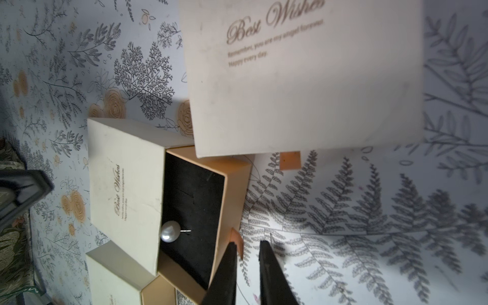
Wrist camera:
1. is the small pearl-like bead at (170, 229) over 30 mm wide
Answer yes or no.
no
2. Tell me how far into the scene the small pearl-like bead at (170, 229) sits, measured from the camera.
roughly 0.121 m
